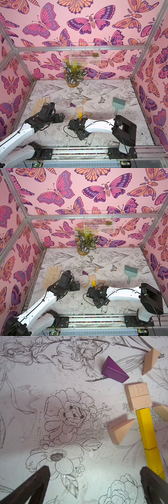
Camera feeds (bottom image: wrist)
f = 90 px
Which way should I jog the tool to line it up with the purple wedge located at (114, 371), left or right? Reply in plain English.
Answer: With the gripper as reference, the purple wedge located at (114, 371) sits to the right.
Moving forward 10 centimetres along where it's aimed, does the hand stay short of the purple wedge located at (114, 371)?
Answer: yes
